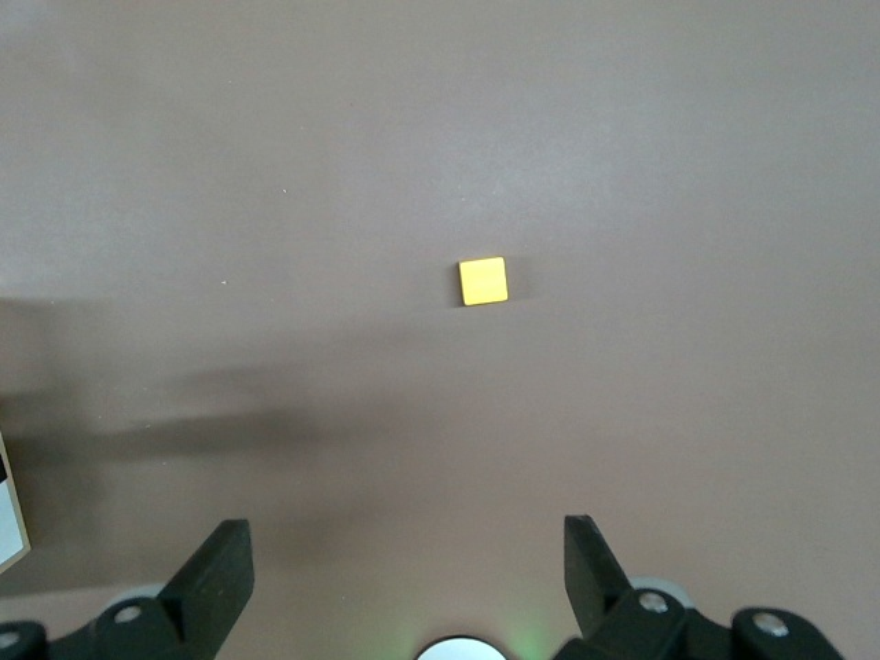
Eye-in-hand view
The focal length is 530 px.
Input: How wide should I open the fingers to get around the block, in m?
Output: 0.054 metres
